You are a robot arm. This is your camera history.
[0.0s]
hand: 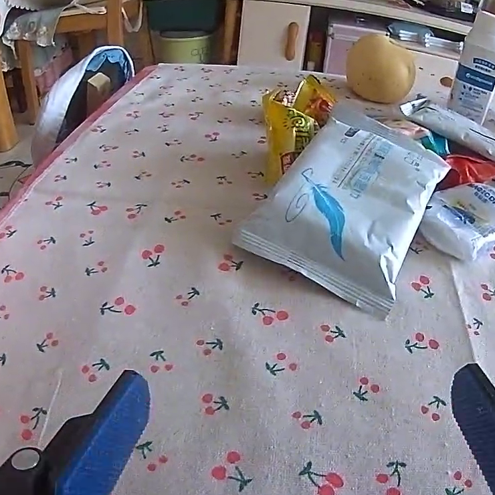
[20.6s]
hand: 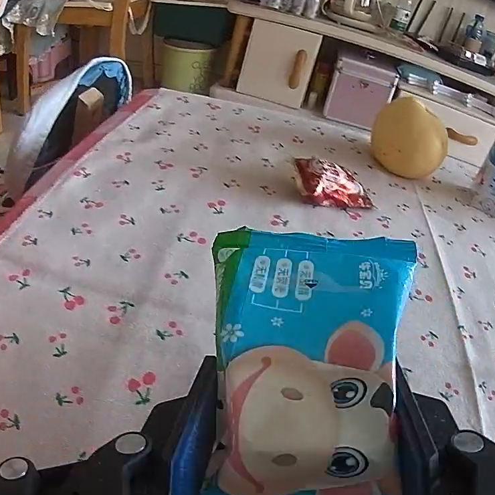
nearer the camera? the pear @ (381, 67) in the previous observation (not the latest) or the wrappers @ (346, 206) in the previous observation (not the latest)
The wrappers
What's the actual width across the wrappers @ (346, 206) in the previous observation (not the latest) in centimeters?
8.4 centimetres
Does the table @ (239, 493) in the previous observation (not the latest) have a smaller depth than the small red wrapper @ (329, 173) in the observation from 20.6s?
Yes
